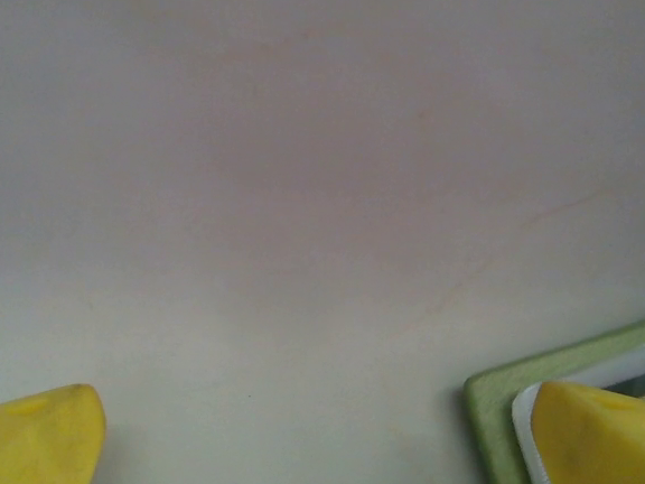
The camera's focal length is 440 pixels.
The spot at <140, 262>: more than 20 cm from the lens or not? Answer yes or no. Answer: no
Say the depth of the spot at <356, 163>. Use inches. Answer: 5.1 in
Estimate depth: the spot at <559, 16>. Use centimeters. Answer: 14.4 cm
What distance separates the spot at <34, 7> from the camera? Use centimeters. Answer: 12.5 cm
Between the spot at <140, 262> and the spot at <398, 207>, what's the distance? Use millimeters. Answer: 73 mm
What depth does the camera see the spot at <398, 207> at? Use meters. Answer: 0.128 m
